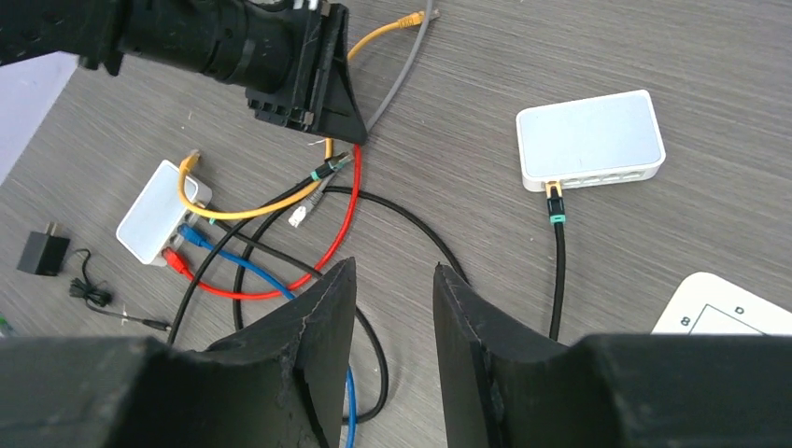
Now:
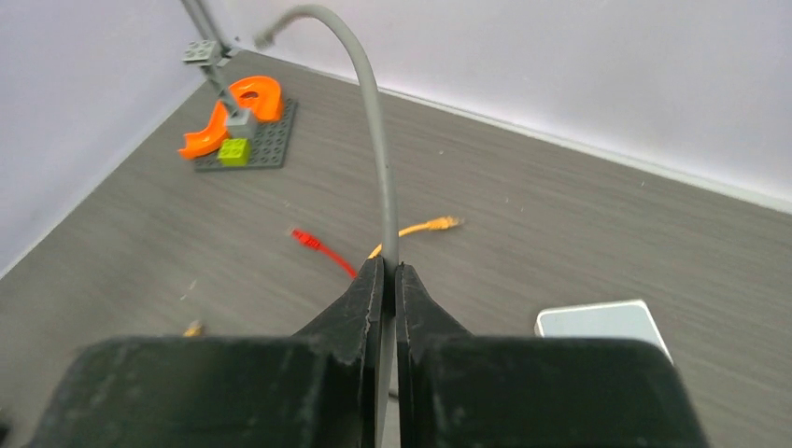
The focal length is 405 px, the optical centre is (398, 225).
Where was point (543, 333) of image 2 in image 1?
[520, 136]
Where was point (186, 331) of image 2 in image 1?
[185, 158]
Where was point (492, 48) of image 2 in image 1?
out of view
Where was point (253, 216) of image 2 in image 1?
hidden
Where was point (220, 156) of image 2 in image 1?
out of view
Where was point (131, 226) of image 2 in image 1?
[134, 65]
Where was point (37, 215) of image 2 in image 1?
[61, 64]
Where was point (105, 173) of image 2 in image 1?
hidden
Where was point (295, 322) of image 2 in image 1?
[279, 141]
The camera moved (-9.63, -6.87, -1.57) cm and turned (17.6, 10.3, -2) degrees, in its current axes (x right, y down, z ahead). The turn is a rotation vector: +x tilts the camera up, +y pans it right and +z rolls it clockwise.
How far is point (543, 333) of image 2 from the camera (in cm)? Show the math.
In image 1: (520, 136)
Lens distortion: small
With the camera's turn undone = (520, 136) rotated by (-17.6, -10.3, 2) degrees = (443, 266)
Shift in x = 443 - 543 = -100 px
Pixels from centre = 443 - 398 = 45 px
Depth = (focal length × move right - pixels from centre × move ahead) / shift = (405 × (-9.63) - 45 × (-1.57)) / (-100) = (-3900.15 - (-70.65)) / (-100) = -3829.5 / (-100) = 38.3 cm
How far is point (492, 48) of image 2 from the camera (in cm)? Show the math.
In image 1: out of view, so can't triangulate
Depth ≈ 47.6 cm
